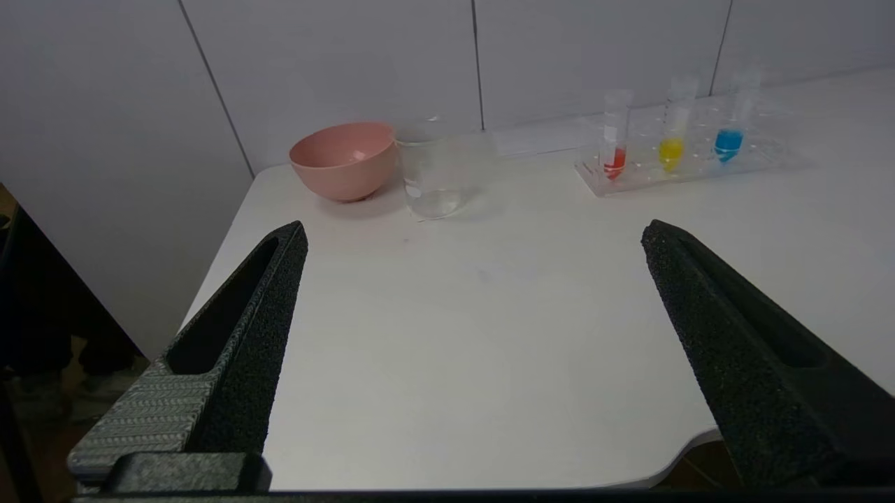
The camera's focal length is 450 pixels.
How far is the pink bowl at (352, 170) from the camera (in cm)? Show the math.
True span ≈ 12.9 cm
Edge pixels: (298, 175), (396, 150)
Apparent span = √((396 - 298)² + (175 - 150)²) = 101 px
Distance from the camera = focal length × true span / apparent span = 450 × 12.9 / 101 = 57.5 cm
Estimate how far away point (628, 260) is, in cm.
46.1
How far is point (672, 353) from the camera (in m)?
0.369
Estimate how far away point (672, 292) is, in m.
0.109
